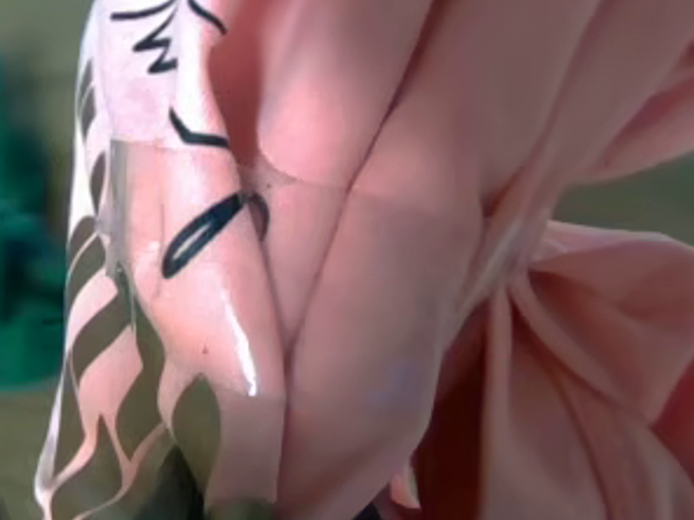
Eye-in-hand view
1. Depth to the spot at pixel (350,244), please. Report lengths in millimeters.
81 millimeters.
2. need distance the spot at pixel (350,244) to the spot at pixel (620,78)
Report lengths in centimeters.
5.0 centimeters.
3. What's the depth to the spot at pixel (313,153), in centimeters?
8.3 centimeters.
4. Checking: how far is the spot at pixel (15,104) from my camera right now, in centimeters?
41.6 centimeters.
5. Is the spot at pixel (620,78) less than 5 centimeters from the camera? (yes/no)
No.
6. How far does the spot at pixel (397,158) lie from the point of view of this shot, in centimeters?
8.5 centimeters.
